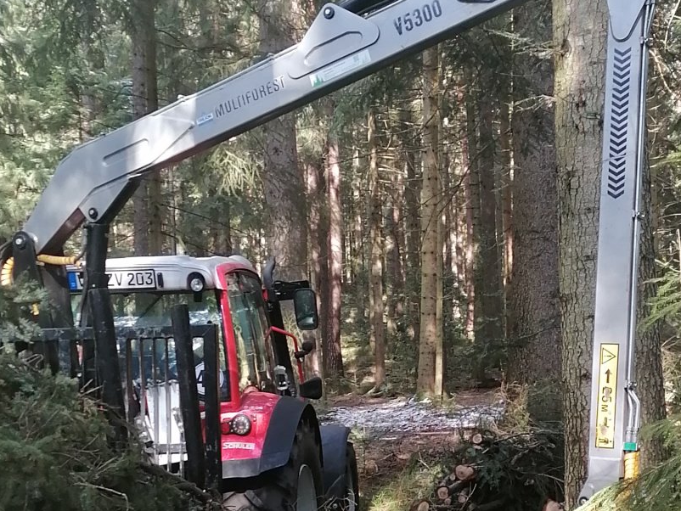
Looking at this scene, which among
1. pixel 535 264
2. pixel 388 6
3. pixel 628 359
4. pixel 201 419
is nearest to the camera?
pixel 628 359

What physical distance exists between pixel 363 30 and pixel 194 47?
7927 mm

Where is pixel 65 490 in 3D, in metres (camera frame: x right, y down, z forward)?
(-1.02, 0.88, 3.77)

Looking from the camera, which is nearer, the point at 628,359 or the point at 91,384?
the point at 628,359

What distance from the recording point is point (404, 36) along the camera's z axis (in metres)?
4.59

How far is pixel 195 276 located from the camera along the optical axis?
6.59 meters

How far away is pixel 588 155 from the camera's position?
4.78 m

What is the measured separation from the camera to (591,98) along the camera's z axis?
4.78m

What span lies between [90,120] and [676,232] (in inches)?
440

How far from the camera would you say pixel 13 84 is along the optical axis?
10.8m

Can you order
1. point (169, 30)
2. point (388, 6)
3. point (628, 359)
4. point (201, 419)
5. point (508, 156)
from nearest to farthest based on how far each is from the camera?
point (628, 359) → point (388, 6) → point (201, 419) → point (169, 30) → point (508, 156)

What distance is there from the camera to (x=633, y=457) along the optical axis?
149 inches

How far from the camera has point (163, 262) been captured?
666 cm

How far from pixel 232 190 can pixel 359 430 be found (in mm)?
3623

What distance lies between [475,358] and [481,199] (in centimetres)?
504

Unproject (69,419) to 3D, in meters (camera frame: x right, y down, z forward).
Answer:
(-1.16, 0.71, 4.30)

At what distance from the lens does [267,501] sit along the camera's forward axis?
6148 mm

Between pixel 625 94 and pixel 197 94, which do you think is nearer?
pixel 625 94

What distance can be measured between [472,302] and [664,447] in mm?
16966

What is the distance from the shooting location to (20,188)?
1972cm

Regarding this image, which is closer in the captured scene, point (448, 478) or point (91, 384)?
point (91, 384)

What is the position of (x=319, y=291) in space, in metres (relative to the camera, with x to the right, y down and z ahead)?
(-0.39, 0.72, 19.40)

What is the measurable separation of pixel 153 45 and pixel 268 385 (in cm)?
510
